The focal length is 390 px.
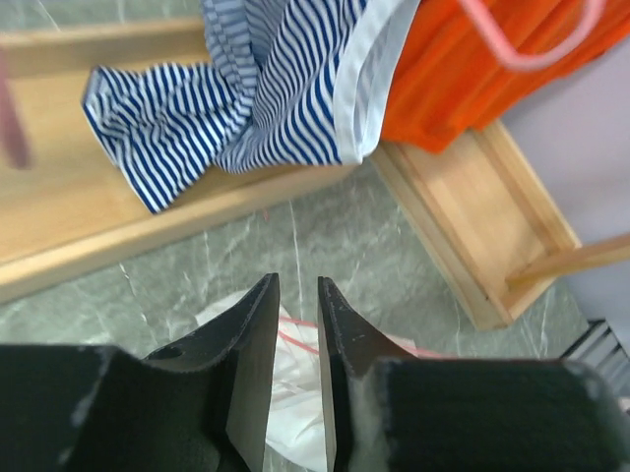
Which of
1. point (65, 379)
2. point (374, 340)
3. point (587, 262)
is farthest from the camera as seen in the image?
point (587, 262)

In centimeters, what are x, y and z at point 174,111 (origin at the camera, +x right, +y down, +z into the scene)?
(-13.9, -12.7, 38.4)

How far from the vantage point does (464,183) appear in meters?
0.609

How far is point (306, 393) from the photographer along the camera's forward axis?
398 mm

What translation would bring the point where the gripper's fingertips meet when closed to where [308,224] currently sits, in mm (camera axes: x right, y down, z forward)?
(-1, -35, 336)

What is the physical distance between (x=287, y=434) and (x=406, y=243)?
28.5 cm

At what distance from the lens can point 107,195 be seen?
39.9cm

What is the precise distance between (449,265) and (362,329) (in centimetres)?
46.6

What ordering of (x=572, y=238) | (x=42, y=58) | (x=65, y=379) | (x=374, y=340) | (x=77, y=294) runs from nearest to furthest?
(x=65, y=379) < (x=374, y=340) < (x=77, y=294) < (x=42, y=58) < (x=572, y=238)

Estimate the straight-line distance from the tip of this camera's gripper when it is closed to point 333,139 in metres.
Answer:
0.101

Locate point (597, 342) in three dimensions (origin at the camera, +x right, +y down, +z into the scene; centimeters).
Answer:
(46.0, 17.0, 61.9)

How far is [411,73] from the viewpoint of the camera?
305 millimetres

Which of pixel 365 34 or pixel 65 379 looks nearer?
pixel 65 379

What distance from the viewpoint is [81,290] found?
0.368 metres

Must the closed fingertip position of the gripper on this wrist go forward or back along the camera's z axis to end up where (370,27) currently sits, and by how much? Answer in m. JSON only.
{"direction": "forward", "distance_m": 0.023}

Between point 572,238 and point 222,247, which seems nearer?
point 222,247

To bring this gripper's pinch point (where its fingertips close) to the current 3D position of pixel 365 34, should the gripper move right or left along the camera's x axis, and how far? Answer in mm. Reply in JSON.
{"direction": "right", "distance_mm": 30}

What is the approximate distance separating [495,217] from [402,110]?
344 mm

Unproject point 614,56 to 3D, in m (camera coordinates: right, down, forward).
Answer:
(0.401, -0.243, 0.509)

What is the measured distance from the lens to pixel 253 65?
1.162 ft

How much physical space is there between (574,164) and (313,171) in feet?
1.432

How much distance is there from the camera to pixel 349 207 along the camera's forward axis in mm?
517

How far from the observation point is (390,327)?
1.587 ft

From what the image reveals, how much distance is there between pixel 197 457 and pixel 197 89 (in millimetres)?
393

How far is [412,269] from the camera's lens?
52.4 centimetres

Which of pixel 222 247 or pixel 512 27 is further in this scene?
pixel 222 247

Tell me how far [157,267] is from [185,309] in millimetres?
52
